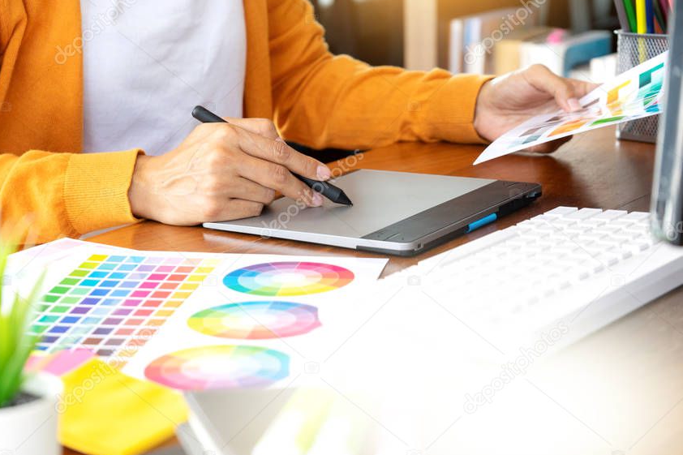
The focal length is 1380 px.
I need the length of the mesh pencil holder.
Answer: 0.1 m
Along the viewing direction, how far away is the black stylus pen?
Answer: 1.1 m
How far away from the viewer does the colored pencil at (640, 2) sit?
Answer: 1.3 m
I'd like the distance from the camera to the mesh pencil holder.
Answer: 1.3 m
